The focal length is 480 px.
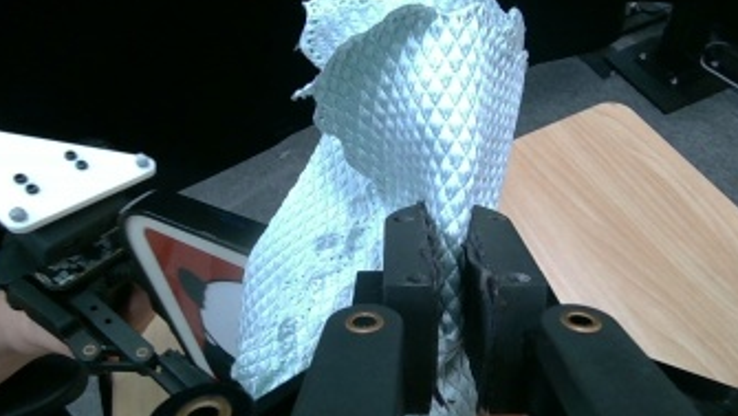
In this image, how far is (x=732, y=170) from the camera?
1.120 metres

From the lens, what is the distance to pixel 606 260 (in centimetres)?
41.3

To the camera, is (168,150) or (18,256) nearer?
(18,256)

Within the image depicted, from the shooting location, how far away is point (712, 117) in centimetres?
122.5

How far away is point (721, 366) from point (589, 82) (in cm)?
120.9

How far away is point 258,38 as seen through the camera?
3.664 ft

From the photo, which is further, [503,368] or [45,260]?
[45,260]

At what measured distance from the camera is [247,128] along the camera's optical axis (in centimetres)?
128.2

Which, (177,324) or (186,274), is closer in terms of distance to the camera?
(186,274)

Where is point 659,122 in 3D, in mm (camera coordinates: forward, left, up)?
(1259, -796, 236)

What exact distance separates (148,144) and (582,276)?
1.113m

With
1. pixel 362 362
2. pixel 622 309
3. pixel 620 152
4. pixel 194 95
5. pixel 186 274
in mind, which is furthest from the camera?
pixel 194 95

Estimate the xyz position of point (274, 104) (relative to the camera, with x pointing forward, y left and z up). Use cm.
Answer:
(125.3, 24.0, 26.4)

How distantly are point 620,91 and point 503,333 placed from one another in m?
1.478

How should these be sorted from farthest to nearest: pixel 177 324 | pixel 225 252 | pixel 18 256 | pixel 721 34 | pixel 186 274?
pixel 721 34
pixel 18 256
pixel 177 324
pixel 186 274
pixel 225 252

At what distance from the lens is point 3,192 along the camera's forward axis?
199 millimetres

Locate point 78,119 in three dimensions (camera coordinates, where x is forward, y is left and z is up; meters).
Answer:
(1.122, 0.649, 0.196)

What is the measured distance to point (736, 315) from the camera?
14.02 inches

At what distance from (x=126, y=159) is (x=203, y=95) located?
1.028 m

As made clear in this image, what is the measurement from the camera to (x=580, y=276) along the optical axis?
411 mm

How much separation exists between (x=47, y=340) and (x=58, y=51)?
3.095ft

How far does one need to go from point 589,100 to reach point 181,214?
139.7cm

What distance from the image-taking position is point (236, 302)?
164 millimetres
